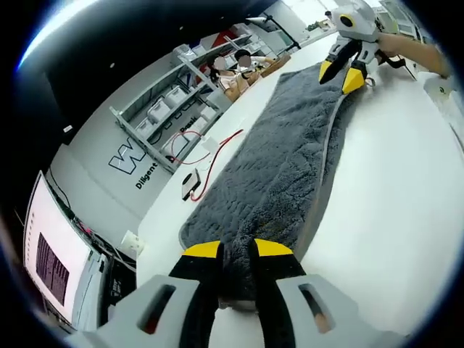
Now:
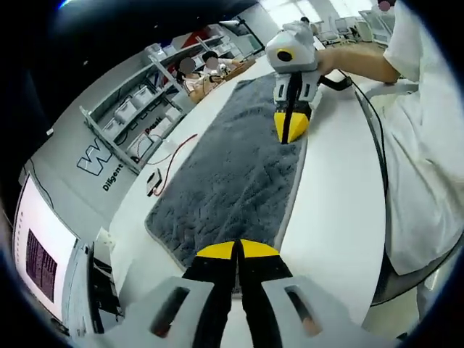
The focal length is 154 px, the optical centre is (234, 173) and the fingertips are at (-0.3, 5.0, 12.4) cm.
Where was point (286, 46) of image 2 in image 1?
[348, 13]
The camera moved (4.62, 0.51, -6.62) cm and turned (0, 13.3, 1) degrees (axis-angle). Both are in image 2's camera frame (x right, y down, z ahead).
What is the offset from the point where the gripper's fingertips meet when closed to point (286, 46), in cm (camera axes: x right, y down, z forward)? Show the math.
Same point in image 1: (348, 13)
Lens distortion: too large to triangulate
Estimated depth: about 15.5 cm
Right of the camera: about 7.6 cm
Down from the camera: about -18.4 cm
Offset = (right, down, depth) - fingertips = (7.6, -18.4, 15.5) - (-0.3, 5.0, 12.4) = (7.9, -23.4, 3.1) cm
Would closing now pinch that exact spot? no
